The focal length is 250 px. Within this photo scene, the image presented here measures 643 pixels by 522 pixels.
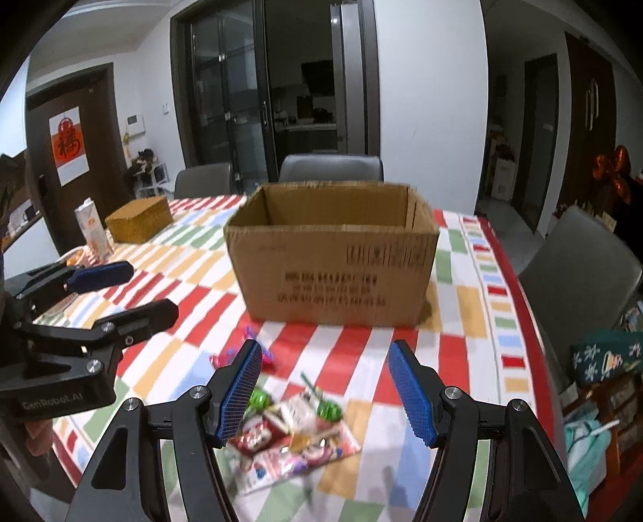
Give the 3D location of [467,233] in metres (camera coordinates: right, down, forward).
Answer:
(0.339, -0.103, 0.516)

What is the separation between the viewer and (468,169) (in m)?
1.115

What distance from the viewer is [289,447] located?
0.192 metres

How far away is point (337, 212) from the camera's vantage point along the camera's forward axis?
37.3cm

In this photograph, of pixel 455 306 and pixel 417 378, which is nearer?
pixel 417 378

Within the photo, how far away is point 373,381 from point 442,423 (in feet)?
0.687

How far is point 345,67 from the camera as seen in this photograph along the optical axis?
1.135m

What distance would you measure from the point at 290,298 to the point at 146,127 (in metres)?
2.485

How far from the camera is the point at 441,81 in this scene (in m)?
0.870

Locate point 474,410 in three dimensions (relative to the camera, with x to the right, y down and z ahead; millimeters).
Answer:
(51, 46, 65)

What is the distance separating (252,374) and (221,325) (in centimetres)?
26.6

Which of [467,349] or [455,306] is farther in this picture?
[455,306]

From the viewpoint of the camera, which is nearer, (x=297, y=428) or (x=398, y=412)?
(x=297, y=428)

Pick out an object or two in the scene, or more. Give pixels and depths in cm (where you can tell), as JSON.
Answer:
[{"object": "woven brown box", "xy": [139, 219], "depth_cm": 55.8}, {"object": "green bag", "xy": [607, 357]}, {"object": "carton", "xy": [93, 233]}]

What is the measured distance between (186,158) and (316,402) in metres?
2.138

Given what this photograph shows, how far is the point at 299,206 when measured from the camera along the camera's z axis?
14.66 inches

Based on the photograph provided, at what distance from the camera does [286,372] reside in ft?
0.913

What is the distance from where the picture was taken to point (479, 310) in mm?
329
